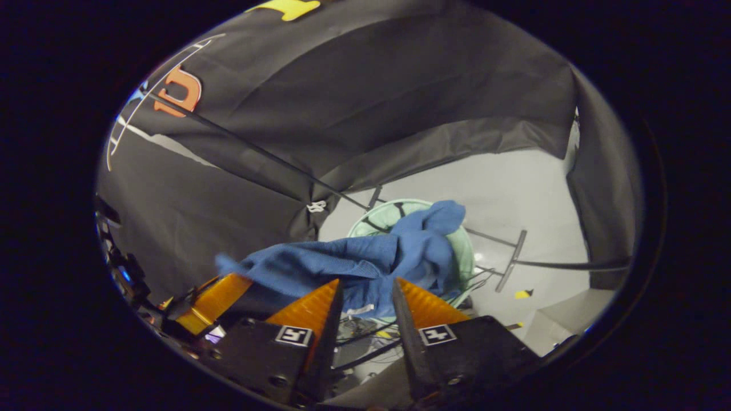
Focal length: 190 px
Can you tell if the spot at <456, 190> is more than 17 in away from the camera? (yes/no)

yes

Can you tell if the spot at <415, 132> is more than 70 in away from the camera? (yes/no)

no

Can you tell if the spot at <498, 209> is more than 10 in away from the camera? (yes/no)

yes

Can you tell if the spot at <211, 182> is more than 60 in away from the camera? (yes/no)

no

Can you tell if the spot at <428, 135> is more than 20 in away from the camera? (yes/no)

yes

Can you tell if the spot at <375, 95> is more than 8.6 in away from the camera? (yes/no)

yes

